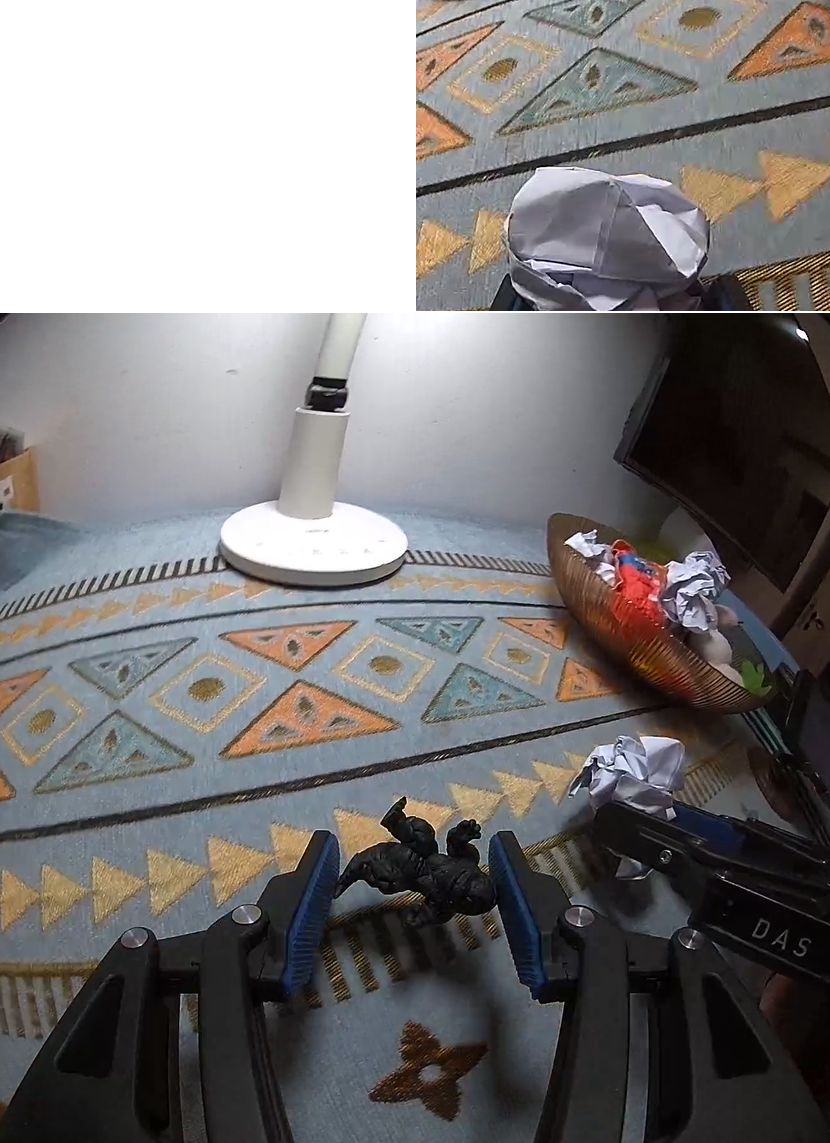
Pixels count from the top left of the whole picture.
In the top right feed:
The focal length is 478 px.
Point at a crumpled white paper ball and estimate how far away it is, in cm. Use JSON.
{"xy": [611, 298], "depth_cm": 9.8}
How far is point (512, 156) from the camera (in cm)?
19.0
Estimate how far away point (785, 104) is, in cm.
16.6
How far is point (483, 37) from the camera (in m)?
0.25
